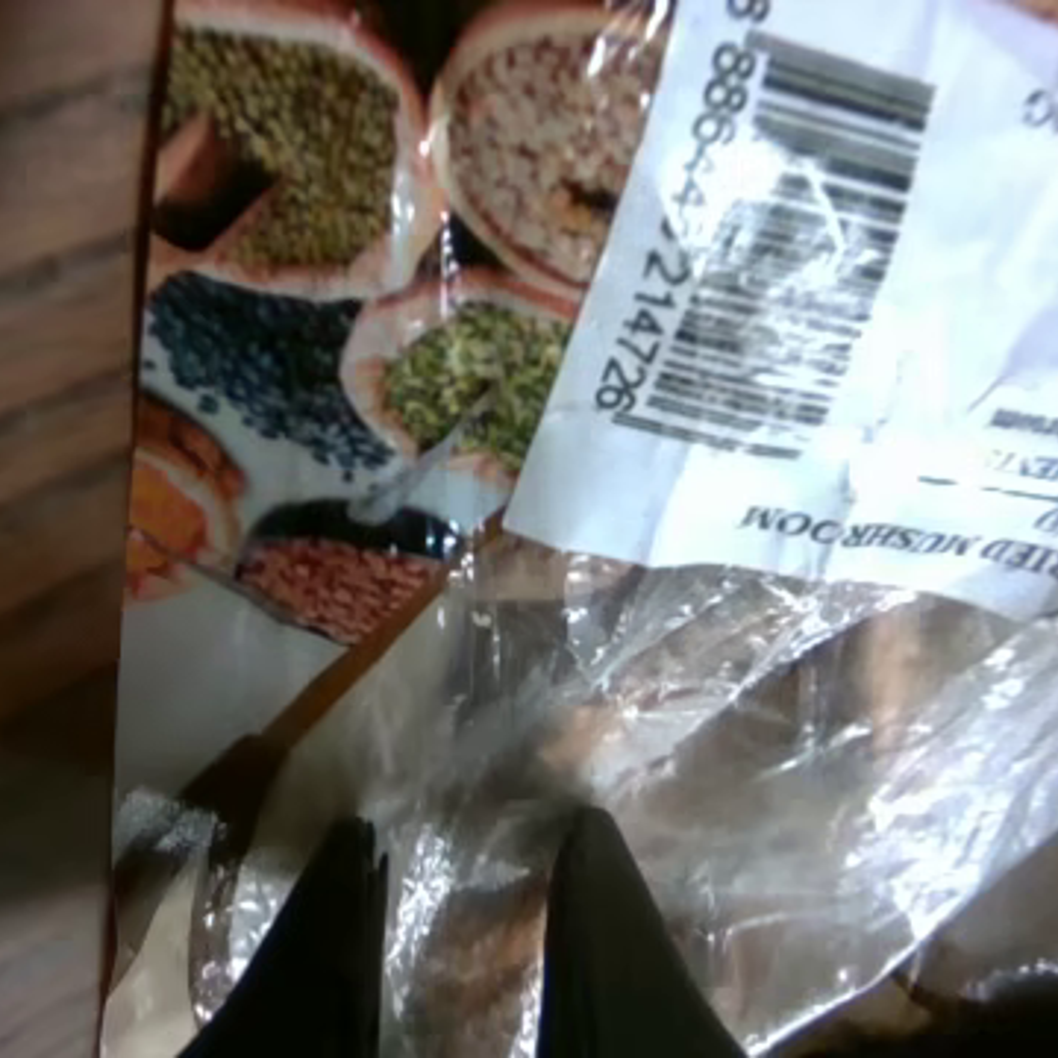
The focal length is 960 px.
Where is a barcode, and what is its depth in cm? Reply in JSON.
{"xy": [797, 260], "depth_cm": 6.8}
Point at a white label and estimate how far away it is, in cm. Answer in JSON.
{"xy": [921, 348], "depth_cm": 7.3}
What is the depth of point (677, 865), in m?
0.102
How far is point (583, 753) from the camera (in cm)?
9.1
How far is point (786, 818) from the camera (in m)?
0.103
